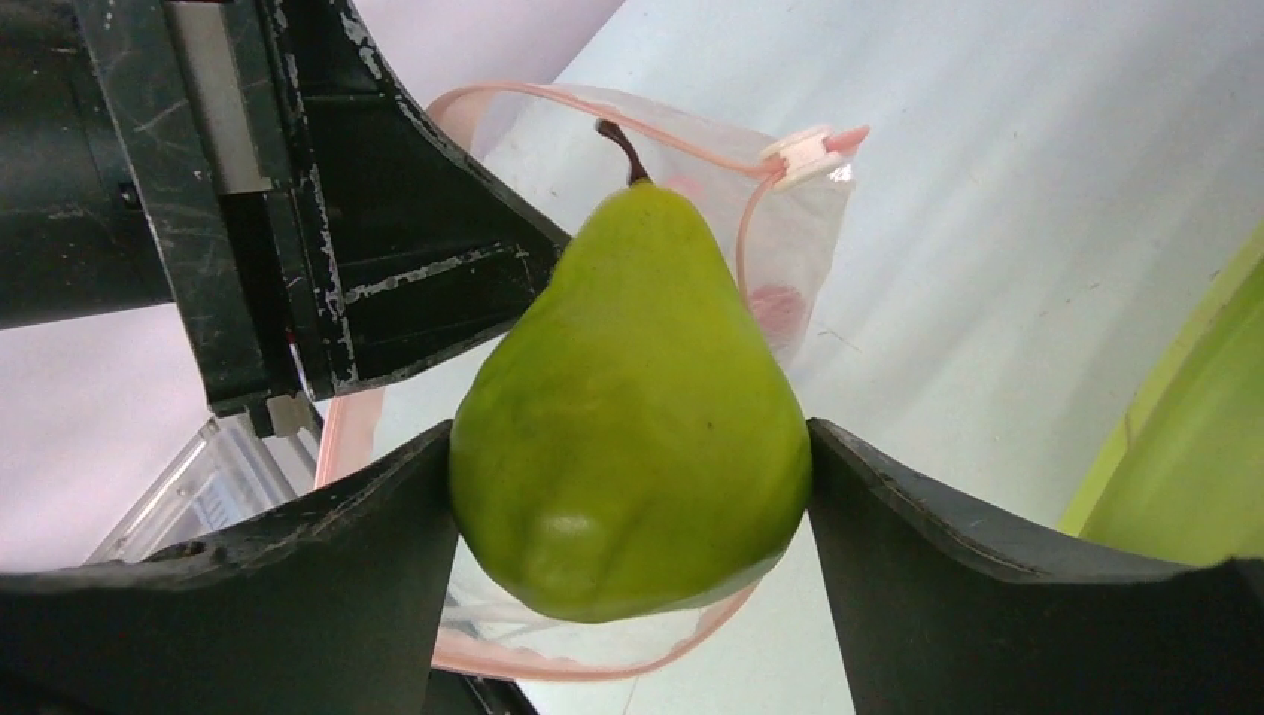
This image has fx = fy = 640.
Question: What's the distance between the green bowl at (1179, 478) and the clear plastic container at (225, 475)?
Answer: 706 millimeters

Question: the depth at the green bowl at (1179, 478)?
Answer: 324 millimeters

